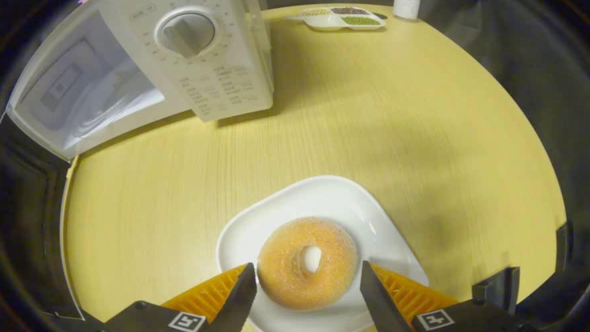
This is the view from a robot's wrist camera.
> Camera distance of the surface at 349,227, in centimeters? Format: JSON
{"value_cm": 15.6}
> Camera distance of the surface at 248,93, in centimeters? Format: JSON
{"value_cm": 18.5}
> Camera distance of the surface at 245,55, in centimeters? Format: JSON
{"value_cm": 14.3}
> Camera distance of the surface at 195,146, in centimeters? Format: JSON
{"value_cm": 22.4}
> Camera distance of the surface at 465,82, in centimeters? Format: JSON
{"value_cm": 22.2}
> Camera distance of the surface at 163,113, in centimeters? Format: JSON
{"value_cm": 22.7}
